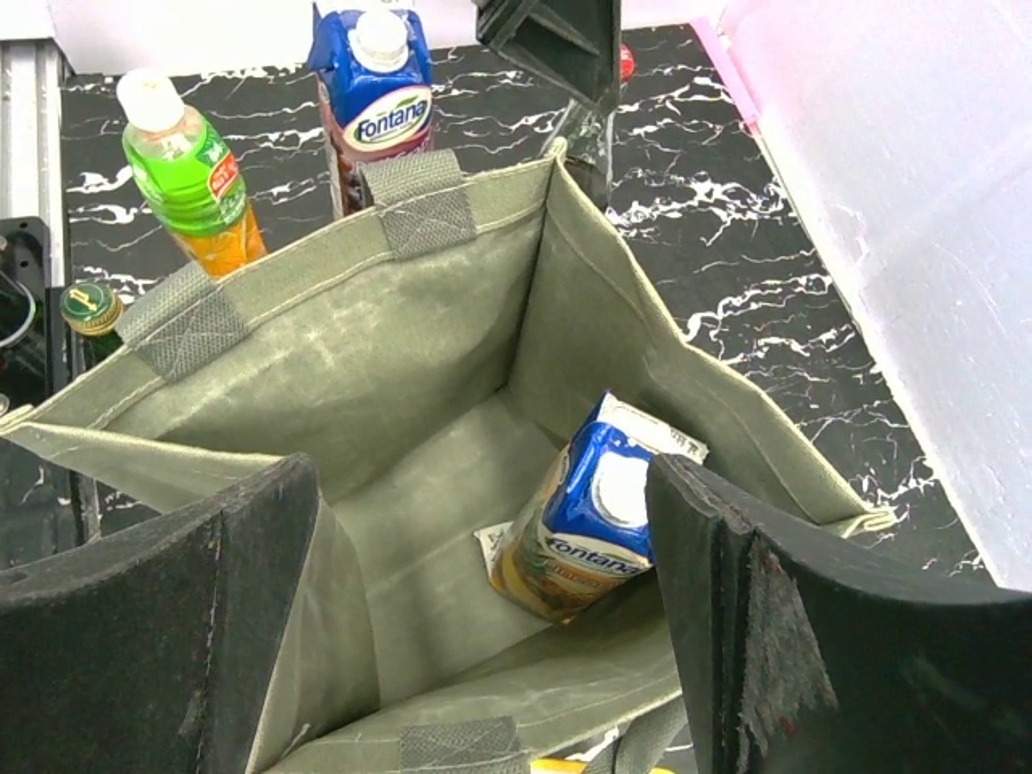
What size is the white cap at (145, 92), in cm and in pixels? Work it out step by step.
Physical span ~ 3.6 cm
Edge pixels: (134, 69), (164, 129)
Apparent span = sqrt((164 - 134)**2 + (129 - 69)**2) = 67 px
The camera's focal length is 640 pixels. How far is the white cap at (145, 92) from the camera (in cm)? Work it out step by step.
Distance from the camera = focal length * physical span / apparent span = 640 * 3.6 / 67 = 34.4 cm
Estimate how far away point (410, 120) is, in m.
0.41
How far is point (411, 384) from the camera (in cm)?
35.8
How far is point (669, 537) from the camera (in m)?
0.13
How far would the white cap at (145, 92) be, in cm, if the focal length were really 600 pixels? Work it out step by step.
Distance from the camera = focal length * physical span / apparent span = 600 * 3.6 / 67 = 32.2 cm
